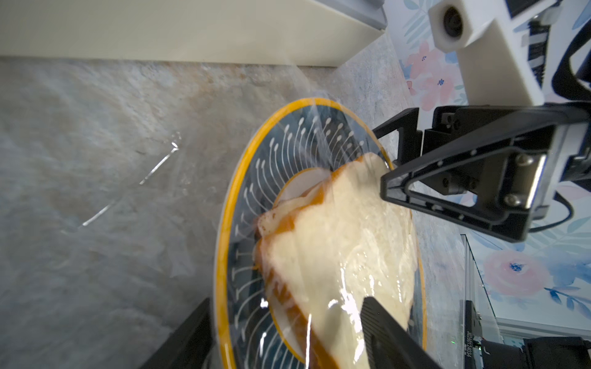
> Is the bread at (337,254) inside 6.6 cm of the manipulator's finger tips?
Yes.
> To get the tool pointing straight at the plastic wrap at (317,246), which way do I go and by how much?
1.3 cm right and 1.8 cm up.
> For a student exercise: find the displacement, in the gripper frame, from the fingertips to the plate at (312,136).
1.4 cm right, 5.4 cm up and 7.6 cm forward.
